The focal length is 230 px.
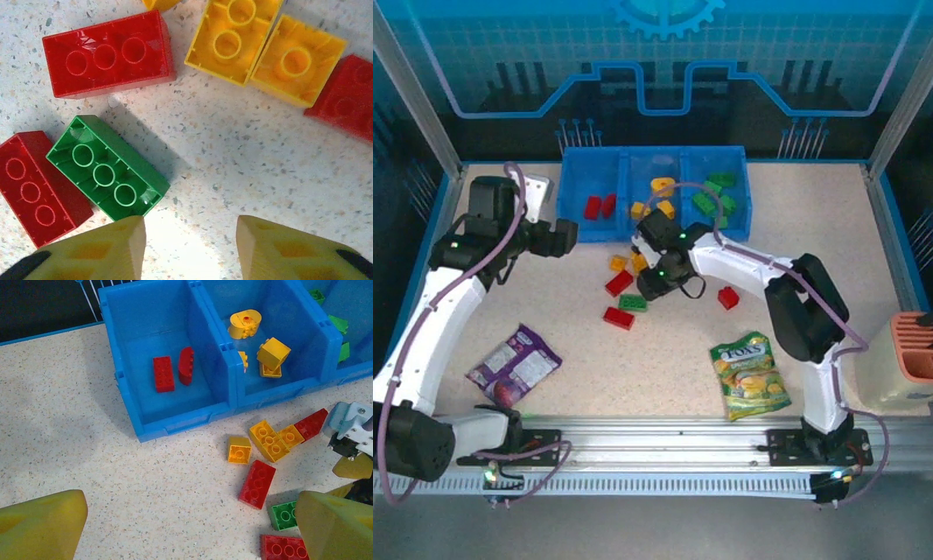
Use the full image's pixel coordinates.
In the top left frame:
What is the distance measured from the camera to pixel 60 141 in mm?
125

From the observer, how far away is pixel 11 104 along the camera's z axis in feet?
0.496

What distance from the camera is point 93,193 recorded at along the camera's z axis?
0.432ft

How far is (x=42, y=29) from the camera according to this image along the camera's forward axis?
5.57 inches

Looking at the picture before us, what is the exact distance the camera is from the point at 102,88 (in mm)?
116

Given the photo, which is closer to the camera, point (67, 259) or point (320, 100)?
point (67, 259)

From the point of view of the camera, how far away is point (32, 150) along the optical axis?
131mm

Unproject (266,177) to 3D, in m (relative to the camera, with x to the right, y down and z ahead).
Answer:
(0.046, 0.021, 0.133)

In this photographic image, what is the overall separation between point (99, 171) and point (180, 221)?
5.9 cm

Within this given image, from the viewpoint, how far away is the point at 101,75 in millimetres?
121

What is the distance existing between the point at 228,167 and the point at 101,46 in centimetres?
9.5

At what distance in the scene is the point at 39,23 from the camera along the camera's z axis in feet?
0.463

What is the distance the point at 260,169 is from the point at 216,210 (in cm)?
3.6

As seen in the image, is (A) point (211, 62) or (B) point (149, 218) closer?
(A) point (211, 62)

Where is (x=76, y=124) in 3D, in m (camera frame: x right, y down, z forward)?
(-0.061, -0.010, 0.124)

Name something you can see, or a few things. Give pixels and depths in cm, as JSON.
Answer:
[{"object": "green brick", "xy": [108, 169], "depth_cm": 13.0}, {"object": "table", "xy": [233, 152], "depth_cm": 13.4}, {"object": "red brick", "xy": [37, 187], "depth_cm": 13.2}]

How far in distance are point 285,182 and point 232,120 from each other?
0.048 meters

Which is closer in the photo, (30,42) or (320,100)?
(320,100)
